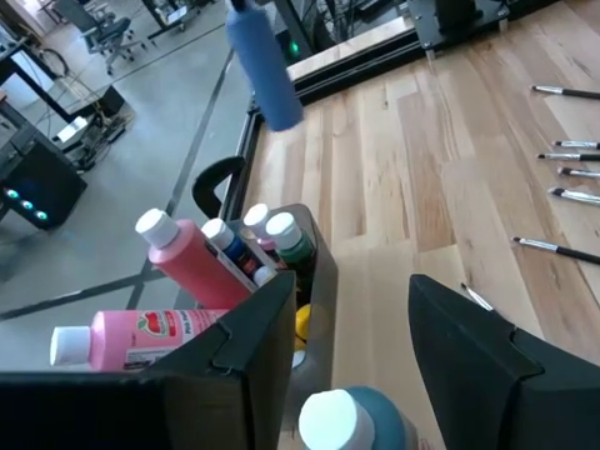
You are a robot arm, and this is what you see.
With 2 cm more along my pointing direction, would I still be short of the white cap @ x=335, y=423?

yep

If I wanted my jaws lined up with the white cap @ x=335, y=423, how far would I slide sideways?

left by 0.3 cm

The pink bottle @ x=185, y=256 right of the gripper?

nope

How far does the silver ferrule @ x=538, y=244 sit to either side of the jaws?

right by 18.1 cm

how far do I still have to push forward to be even with the pink bottle @ x=185, y=256

about 21.7 cm

How much further along its pointing direction must the tool tip go to reach the level of the silver ferrule @ x=538, y=244?

about 22.8 cm

